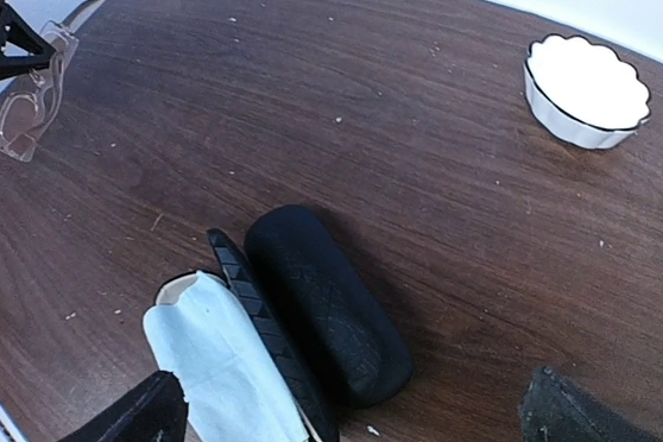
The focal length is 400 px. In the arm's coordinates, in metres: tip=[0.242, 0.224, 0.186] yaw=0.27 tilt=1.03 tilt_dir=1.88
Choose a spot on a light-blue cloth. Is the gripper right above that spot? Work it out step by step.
Light-blue cloth: at (204, 340)
Where the gripper would land: (373, 419)
Gap right in the picture ≈ -0.116 m
Gap up in the picture ≈ 0.051 m
Picture right, in the arm's axes = (cos(yaw), sin(yaw)) = (cos(0.27), sin(0.27)) = (0.964, 0.267)
Picture up, in the arm's axes = (-sin(yaw), cos(yaw)) = (-0.267, 0.964)
Move = gap right × picture right + gap up × picture up = -0.116 × (0.964, 0.267) + 0.051 × (-0.267, 0.964) = (-0.125, 0.018) m
Goal = tip + move = (0.242, 0.224) + (-0.125, 0.018) = (0.117, 0.242) m
Length of the move = √((-0.125)² + 0.018²) = 0.126 m
Lined up (within 0.02 m)? 0.126 ≥ 0.02, so no
